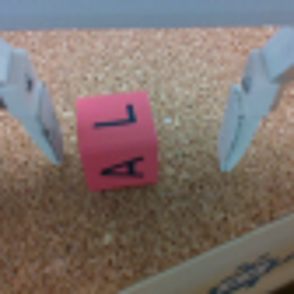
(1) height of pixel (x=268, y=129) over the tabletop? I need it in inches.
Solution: 0.0 inches
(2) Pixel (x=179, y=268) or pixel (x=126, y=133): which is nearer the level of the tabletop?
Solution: pixel (x=179, y=268)
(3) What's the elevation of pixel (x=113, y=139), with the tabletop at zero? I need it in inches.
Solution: 1.4 inches
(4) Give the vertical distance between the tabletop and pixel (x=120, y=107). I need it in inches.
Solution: 1.4 inches
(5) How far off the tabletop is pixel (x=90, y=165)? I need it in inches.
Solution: 0.9 inches
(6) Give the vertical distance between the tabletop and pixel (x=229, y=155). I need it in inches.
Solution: 0.6 inches
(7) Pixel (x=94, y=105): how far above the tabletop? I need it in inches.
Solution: 1.4 inches
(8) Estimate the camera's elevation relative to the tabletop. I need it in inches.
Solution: 6.5 inches
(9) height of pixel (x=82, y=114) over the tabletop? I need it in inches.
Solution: 1.4 inches
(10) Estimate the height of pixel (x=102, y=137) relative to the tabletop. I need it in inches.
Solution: 1.4 inches
